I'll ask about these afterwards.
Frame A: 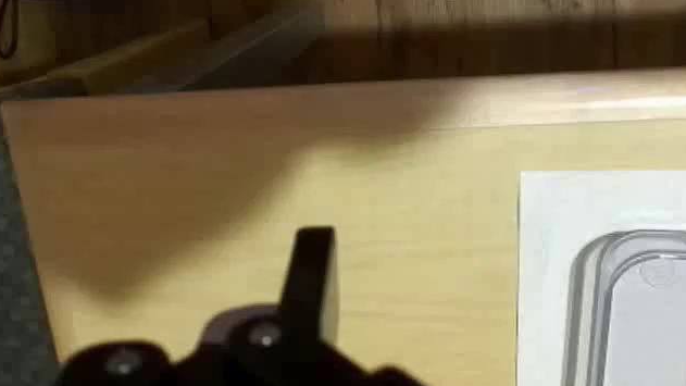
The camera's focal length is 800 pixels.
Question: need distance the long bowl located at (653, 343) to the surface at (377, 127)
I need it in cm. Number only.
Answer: 22.2

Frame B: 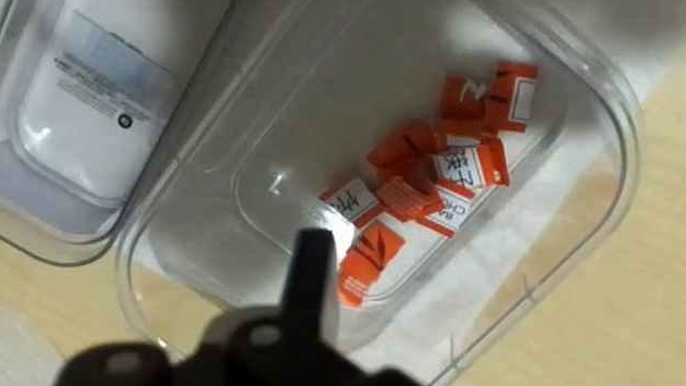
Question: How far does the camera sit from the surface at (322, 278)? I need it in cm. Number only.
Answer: 13.5

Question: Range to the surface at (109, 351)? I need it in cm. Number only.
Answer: 11.1

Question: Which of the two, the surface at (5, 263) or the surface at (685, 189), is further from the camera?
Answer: surface at (5, 263)

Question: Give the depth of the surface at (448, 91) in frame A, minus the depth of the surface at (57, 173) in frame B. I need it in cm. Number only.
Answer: 9.1

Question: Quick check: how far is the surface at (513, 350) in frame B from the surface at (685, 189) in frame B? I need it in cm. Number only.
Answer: 11.2

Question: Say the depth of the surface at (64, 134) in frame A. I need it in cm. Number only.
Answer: 51.0

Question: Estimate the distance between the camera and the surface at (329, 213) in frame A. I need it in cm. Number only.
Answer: 50.1

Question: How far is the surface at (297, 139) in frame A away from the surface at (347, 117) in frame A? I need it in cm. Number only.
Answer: 3.4

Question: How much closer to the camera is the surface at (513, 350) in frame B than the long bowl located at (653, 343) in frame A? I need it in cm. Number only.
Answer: 11.1

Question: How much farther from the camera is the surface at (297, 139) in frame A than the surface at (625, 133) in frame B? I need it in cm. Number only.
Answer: 16.4

